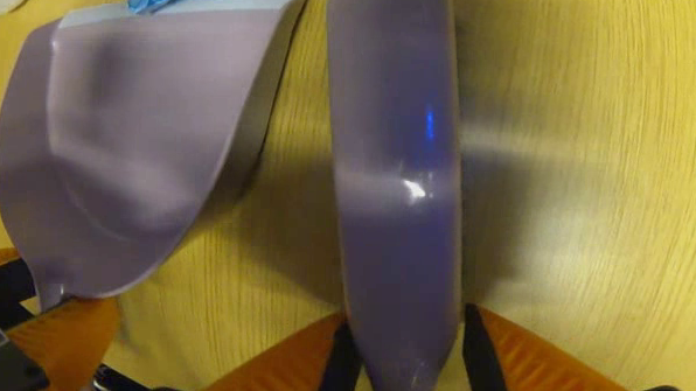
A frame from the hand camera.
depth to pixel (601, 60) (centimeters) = 11.5
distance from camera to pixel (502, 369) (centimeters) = 9.4
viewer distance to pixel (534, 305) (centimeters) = 14.5
